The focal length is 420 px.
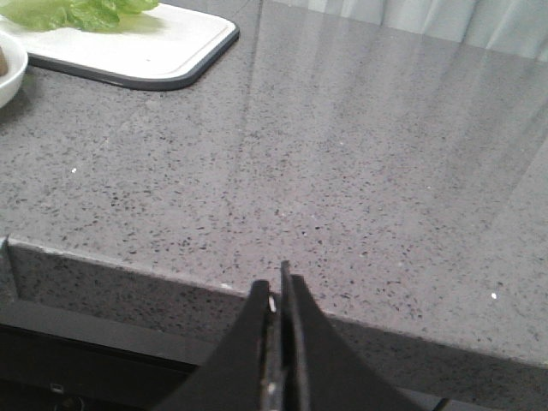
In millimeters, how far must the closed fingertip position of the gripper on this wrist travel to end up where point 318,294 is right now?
76

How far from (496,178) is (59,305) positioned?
29.7cm

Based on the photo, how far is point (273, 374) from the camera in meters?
0.087

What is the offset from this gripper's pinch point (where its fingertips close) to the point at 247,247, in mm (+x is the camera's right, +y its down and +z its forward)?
(-15, -7, 89)

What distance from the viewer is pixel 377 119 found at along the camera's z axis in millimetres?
366

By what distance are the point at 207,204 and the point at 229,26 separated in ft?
1.092

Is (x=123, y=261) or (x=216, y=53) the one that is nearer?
(x=123, y=261)

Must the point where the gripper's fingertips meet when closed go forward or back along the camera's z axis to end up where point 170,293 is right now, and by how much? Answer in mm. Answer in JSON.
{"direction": "forward", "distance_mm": 68}

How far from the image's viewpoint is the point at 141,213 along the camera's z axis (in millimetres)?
211

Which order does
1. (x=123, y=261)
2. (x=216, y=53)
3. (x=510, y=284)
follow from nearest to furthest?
(x=123, y=261), (x=510, y=284), (x=216, y=53)

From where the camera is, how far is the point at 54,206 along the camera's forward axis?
0.203 meters

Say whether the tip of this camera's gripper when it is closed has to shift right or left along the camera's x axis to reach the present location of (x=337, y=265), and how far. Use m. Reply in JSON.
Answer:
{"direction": "right", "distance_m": 0.030}

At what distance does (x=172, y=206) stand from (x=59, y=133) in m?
0.095

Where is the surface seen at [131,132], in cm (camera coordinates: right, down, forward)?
(-9.0, -4.1, 27.3)

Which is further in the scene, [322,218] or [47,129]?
[47,129]

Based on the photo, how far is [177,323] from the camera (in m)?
0.193

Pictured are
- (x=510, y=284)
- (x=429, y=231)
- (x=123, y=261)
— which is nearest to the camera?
(x=123, y=261)

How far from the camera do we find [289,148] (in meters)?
0.295

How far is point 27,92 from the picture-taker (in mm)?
291

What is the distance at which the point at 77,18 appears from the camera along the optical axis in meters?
0.397

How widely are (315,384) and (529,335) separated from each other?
0.566ft

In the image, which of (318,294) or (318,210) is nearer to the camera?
(318,294)

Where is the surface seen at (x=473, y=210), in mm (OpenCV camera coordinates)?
(130, 9, 273)

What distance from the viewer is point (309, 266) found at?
0.203 meters

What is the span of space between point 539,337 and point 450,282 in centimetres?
4.3

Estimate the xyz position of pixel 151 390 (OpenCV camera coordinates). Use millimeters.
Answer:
(-65, 105, 230)

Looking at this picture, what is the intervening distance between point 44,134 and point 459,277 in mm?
246
